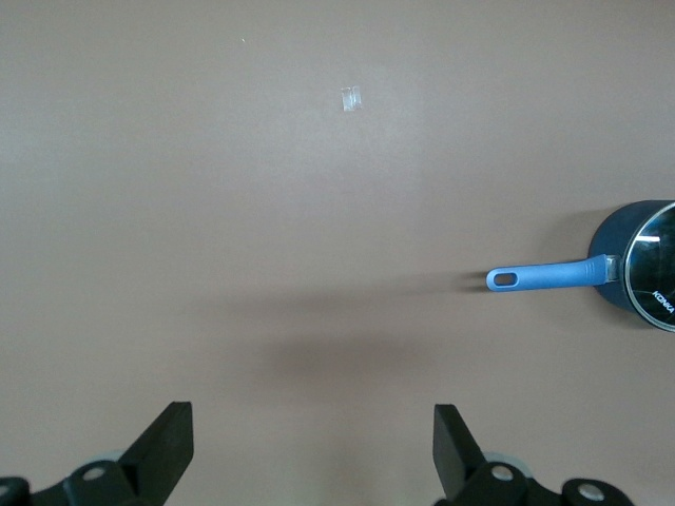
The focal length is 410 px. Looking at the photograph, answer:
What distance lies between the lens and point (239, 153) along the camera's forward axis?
1.823ft

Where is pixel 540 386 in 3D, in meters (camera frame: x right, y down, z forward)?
(0.295, 0.191, 0.600)

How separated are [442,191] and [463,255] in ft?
0.31

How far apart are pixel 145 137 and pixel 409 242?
390 millimetres

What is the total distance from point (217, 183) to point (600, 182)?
1.736 ft

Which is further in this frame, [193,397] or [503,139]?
[193,397]

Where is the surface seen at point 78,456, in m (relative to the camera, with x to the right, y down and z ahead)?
(-0.401, 0.305, 0.620)

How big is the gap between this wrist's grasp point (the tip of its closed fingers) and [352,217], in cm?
42.1

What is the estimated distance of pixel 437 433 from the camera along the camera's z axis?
5.93 inches

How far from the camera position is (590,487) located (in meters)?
0.10

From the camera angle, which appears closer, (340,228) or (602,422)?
(340,228)

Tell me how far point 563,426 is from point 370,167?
0.48m

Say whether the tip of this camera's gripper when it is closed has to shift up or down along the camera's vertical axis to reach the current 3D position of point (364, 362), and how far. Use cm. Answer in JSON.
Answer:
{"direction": "down", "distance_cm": 9.0}

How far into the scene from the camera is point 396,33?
53.4cm

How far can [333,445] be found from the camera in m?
0.62

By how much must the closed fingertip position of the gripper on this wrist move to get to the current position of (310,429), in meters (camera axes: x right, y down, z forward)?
(-0.035, 0.196, 0.448)

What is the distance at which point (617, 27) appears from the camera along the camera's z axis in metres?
0.53

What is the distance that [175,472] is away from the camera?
0.14 m

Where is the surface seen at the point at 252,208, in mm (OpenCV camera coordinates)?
(-122, -68, 566)

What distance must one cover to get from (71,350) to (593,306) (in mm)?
764

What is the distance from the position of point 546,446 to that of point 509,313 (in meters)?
0.22

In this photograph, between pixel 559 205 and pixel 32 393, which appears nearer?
pixel 559 205

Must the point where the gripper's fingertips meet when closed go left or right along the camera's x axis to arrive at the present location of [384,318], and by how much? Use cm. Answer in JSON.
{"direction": "right", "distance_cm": 7.3}

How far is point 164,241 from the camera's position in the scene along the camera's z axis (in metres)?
0.57

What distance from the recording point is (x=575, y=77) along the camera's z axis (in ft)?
1.78
